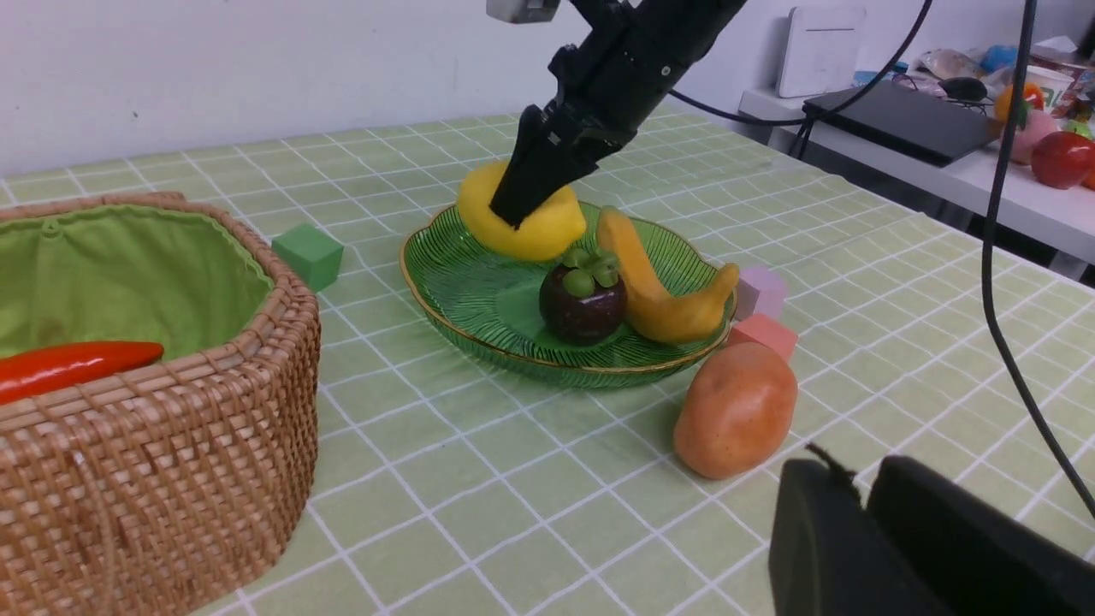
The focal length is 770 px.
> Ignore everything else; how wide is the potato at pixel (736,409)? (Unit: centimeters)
6
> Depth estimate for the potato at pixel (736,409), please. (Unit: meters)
0.42
